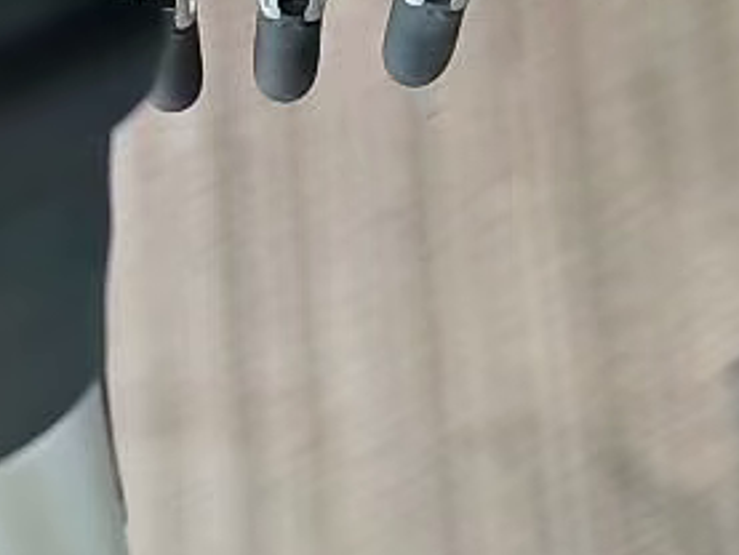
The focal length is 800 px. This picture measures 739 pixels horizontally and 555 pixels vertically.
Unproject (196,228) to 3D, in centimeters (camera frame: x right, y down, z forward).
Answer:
(-15.1, -4.3, 69.2)

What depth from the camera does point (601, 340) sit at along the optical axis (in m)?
0.58

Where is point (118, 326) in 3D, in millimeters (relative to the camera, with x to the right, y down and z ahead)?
(-230, 46, 729)

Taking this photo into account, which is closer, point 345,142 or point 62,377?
point 62,377

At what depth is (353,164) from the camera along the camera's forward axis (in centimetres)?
63.4

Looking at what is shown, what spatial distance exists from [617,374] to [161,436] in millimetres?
380

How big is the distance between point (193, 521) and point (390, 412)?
212 millimetres

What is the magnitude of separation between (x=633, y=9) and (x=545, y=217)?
15.0 cm

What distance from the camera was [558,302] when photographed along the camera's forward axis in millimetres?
587

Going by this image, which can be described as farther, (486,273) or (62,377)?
(486,273)

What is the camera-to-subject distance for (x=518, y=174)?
58.9 centimetres

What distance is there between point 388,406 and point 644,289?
200 millimetres

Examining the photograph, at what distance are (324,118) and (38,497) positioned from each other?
0.59 metres

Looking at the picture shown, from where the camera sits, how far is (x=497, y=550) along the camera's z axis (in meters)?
0.62

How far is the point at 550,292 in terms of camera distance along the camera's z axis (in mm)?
589

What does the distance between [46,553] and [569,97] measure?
54.8 cm

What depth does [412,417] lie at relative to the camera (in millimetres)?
633

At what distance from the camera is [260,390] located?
68.0 centimetres

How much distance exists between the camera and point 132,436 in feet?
2.40

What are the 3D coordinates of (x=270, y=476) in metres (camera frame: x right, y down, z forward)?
(-0.082, 0.160, 0.681)

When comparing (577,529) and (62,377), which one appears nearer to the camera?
(62,377)
